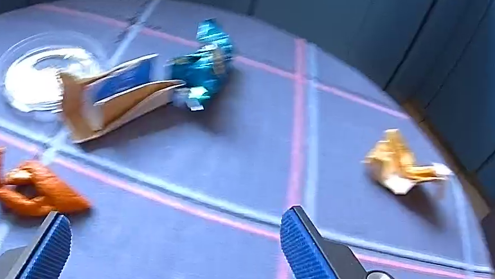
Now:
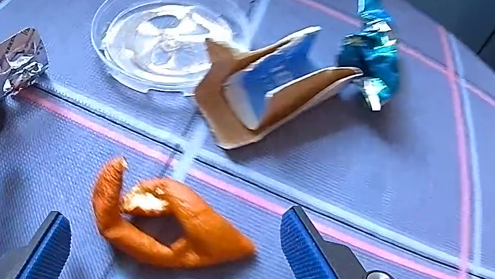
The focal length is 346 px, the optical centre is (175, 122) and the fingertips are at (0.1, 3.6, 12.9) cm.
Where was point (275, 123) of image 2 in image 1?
[110, 124]
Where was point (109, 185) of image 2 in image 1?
out of view
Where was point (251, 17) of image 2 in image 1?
[113, 53]
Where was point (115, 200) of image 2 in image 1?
out of view
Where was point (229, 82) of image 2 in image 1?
[78, 98]
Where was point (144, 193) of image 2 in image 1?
[20, 171]
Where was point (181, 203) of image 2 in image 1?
[37, 172]
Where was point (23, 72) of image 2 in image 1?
out of view
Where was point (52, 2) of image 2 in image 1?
out of view
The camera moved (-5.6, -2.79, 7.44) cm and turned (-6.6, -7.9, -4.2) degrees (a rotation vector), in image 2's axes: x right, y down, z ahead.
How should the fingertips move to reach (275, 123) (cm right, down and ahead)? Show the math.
In image 1: (110, 124)
Lens distortion: small
Corrected for the turn = (110, 124) rotated by (6.6, 7.9, 4.2) degrees = (160, 81)
Parallax in x = 160 - 275 = -115 px
Pixels from centre = 160 - 175 = -15 px
Depth = (focal length * move right - pixels from centre * move ahead) / parallax = (346 * (-5.6) - (-15) * 7.44) / (-115) = (-1937.6 - (-111.6)) / (-115) = -1826 / (-115) = 15.9 cm
Right of the camera = (x - centre x) * depth / focal length = (275 - 175) * 15.9 / 346 = 4.6 cm
Down from the camera = (y - centre y) * depth / focal length = (123 - 122) * 15.9 / 346 = 0.0 cm
Offset = (right, down, depth) - fingertips = (4.6, 0.0, 15.9) - (0.1, 3.6, 12.9) = (4.5, -3.6, 3.0) cm
Between the fingers? no
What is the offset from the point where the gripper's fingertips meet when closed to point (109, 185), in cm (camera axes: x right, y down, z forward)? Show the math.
In image 1: out of view, so can't triangulate
Depth by eye: about 12.0 cm
Right of the camera = (x - centre x) * depth / focal length = (109 - 175) * 12.0 / 346 = -2.3 cm
Down from the camera = (y - centre y) * depth / focal length = (185 - 122) * 12.0 / 346 = 2.2 cm
Offset = (right, down, depth) - fingertips = (-2.3, 2.2, 12.0) - (0.1, 3.6, 12.9) = (-2.4, -1.4, -0.9) cm
Between the fingers? maybe
